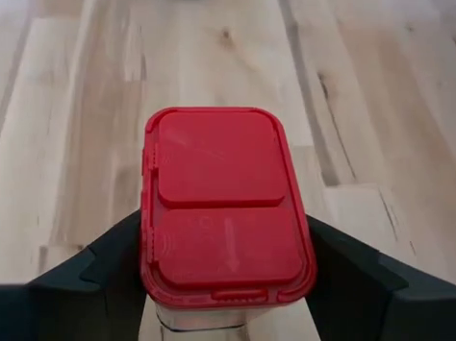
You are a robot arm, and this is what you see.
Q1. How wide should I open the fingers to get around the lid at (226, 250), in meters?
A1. 0.046 m

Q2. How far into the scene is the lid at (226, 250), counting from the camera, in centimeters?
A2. 8.1 cm

